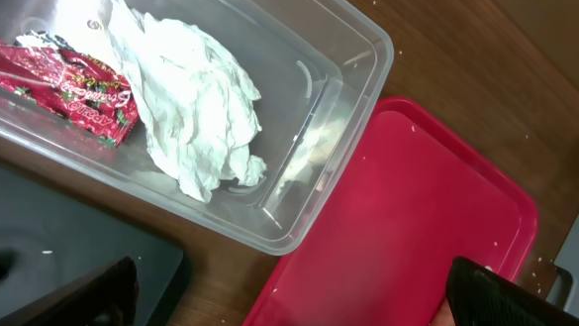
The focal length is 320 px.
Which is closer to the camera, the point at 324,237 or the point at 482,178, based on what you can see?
the point at 324,237

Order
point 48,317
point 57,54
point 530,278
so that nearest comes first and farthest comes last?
1. point 48,317
2. point 57,54
3. point 530,278

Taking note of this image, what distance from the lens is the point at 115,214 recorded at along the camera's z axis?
0.292 m

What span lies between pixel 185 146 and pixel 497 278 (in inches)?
8.83

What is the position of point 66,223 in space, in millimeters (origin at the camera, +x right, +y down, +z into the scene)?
(-194, 53, 280)

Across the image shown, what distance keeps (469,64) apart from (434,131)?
0.101 meters

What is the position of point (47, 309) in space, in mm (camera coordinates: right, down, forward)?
(-48, 29, 64)

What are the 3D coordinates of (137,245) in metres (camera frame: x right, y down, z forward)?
(-0.140, 0.076, 0.297)

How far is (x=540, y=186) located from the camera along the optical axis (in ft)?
1.428

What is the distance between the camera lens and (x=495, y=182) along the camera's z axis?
40.5 cm

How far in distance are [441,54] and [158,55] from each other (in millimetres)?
313

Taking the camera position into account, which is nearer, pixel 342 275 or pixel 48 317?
pixel 48 317

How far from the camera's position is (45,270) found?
0.278m

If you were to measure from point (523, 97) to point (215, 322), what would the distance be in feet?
1.527

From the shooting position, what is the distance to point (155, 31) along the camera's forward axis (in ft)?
0.880

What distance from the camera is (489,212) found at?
40.9 centimetres

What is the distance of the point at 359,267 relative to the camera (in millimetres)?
363

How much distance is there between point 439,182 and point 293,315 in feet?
0.753

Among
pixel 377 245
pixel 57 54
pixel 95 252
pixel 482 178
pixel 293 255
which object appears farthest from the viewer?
pixel 482 178

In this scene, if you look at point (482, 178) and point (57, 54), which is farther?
point (482, 178)

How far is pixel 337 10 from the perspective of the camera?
23.6 centimetres

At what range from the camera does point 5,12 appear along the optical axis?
0.836 ft

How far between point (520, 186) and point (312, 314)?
0.309 metres
